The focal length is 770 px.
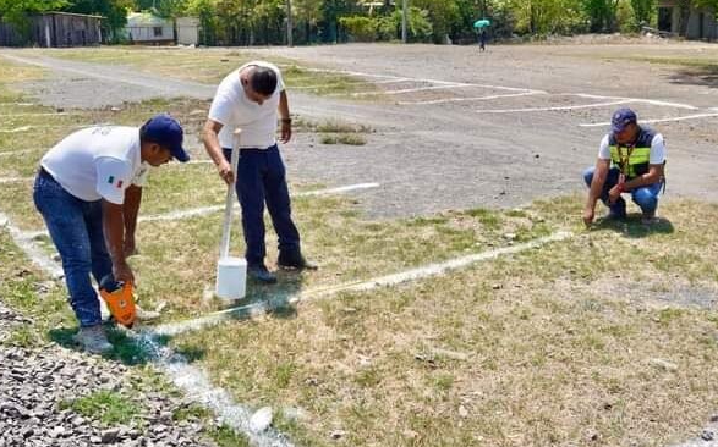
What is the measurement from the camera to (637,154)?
20.7 feet

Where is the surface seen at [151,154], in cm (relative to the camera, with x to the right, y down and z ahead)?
(-111, -37, 404)

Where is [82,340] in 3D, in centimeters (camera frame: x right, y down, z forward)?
(-150, 63, 415)

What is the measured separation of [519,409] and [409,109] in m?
11.7

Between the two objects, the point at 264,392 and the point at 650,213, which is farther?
the point at 650,213

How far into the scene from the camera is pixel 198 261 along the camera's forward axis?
560 cm

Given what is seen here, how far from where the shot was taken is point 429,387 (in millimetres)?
3784

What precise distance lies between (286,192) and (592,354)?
2360 millimetres

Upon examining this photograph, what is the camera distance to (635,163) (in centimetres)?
630

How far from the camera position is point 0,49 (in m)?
48.0

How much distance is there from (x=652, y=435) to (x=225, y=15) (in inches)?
2261

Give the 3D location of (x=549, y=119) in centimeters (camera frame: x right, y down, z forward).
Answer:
(327, -179, 1313)

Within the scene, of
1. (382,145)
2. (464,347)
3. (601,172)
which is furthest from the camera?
(382,145)

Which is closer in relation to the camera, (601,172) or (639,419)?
(639,419)

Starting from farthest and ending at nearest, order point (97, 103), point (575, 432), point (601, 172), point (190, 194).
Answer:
point (97, 103) → point (190, 194) → point (601, 172) → point (575, 432)

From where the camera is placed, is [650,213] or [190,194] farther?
[190,194]

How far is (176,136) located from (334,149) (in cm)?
637

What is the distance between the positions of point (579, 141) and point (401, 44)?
34.9m

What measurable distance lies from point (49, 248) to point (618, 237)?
14.6ft

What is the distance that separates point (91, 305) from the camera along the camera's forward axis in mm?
4177

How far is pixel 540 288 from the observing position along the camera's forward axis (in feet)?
16.7

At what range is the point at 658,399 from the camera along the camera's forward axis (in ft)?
12.1

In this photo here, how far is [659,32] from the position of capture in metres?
52.2
